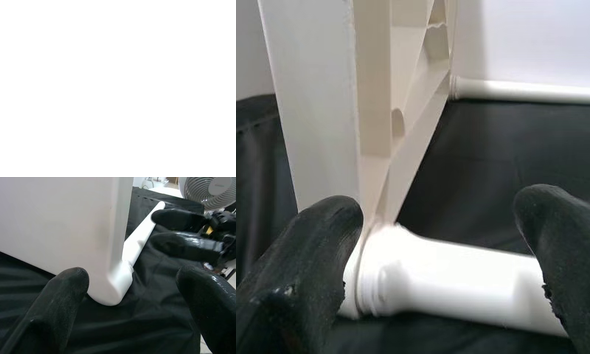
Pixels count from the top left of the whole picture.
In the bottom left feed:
[INFO] the point at 147,330 distance from lens: 17.8 centimetres
[INFO] farther from lens, the point at 95,299 or the point at 111,232: the point at 95,299
[INFO] larger camera distance the point at 154,246 or the point at 201,228: the point at 201,228
[INFO] Distance (the point at 111,232, the point at 154,246): 6.9 centimetres
